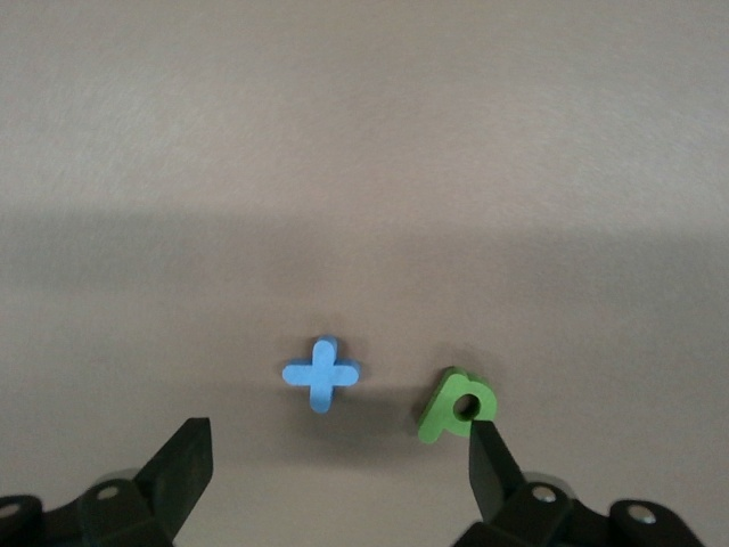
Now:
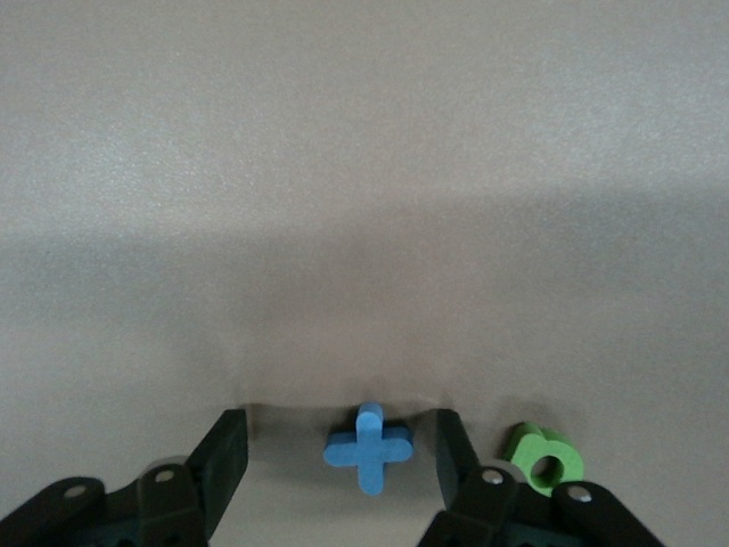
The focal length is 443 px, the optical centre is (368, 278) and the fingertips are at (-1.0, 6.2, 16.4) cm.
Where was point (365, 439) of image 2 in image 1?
[319, 363]
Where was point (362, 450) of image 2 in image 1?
[315, 372]
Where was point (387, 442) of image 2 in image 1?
[338, 368]
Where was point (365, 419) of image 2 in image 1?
[321, 347]
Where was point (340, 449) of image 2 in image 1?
[296, 370]
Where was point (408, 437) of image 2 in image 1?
[355, 366]
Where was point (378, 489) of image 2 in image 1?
[326, 407]
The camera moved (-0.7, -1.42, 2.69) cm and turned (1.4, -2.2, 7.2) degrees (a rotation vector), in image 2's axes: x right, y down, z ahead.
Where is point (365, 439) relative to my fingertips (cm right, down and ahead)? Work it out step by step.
Match in image 1: (319, 363)
Lens distortion: small
Corrected for the turn = (319, 363) rotated by (-1.4, 2.2, -7.2) degrees = (348, 378)
Disparity in y = 378 - 439 = -61 px
Pixels from centre = 378 - 278 = 100 px
Depth = (focal length * move down - pixels from centre * move ahead) / disparity = (443 * (-1.42) - 100 * 2.69) / (-61) = (-629.06 - 269) / (-61) = -898.06 / (-61) = 14.7 cm
Right of the camera = (x - centre x) * depth / focal length = (365 - 368) * 14.7 / 443 = -0.1 cm
Down from the camera = (y - centre y) * depth / focal length = (439 - 278) * 14.7 / 443 = 5.3 cm
From the fingertips = (right, down, depth) - fingertips = (-0.1, 5.3, 14.7) - (-1.0, 6.2, 16.4) = (0.9, -0.9, -1.7) cm
Between the fingers? yes
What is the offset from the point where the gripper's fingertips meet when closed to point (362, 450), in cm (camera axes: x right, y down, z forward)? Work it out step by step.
Match in image 1: (315, 372)
Lens distortion: small
Corrected for the turn = (315, 372) rotated by (-1.4, 2.2, -7.2) degrees = (345, 388)
Disparity in y = 388 - 450 = -62 px
Pixels from centre = 388 - 278 = 110 px
Depth = (focal length * move down - pixels from centre * move ahead) / disparity = (443 * (-1.42) - 110 * 2.69) / (-62) = (-629.06 - 295.9) / (-62) = -924.96 / (-62) = 14.9 cm
Right of the camera = (x - centre x) * depth / focal length = (362 - 368) * 14.9 / 443 = -0.2 cm
Down from the camera = (y - centre y) * depth / focal length = (450 - 278) * 14.9 / 443 = 5.8 cm
From the fingertips = (right, down, depth) - fingertips = (-0.2, 5.8, 14.9) - (-1.0, 6.2, 16.4) = (0.8, -0.4, -1.5) cm
Between the fingers? yes
